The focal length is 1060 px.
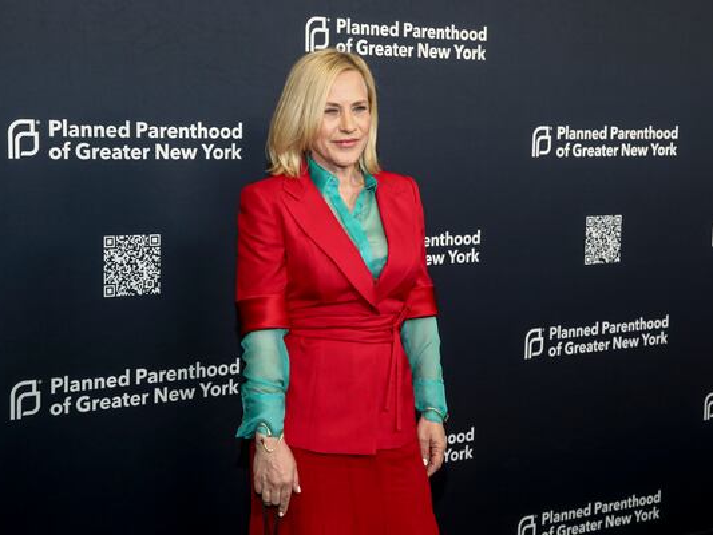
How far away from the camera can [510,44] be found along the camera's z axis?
334 centimetres

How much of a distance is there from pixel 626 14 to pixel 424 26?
0.84m

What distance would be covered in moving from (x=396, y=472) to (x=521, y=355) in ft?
4.19

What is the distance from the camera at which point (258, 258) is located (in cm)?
221

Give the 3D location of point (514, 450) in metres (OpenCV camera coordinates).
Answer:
(0.53, 0.61, 3.55)

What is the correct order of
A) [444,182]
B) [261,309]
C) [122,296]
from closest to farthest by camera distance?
[261,309] → [122,296] → [444,182]

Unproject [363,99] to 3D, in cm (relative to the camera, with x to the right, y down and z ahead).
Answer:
(1, -36, 230)

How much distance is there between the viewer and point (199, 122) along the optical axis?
2803mm

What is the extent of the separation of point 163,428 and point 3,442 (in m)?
0.43

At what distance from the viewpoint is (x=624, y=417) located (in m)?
3.78

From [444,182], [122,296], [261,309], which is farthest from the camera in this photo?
[444,182]

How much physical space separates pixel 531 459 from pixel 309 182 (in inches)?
66.7

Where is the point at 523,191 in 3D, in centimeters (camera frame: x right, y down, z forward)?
(54, -24, 343)

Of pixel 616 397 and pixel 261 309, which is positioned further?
pixel 616 397

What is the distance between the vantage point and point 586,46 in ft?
11.5

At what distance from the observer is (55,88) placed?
259 cm

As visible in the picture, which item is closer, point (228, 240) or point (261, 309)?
point (261, 309)

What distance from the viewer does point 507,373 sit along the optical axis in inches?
137

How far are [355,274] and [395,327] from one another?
185 millimetres

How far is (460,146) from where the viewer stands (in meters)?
3.28

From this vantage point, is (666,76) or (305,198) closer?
(305,198)

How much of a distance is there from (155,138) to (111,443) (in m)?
0.82

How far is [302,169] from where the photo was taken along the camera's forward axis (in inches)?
91.7
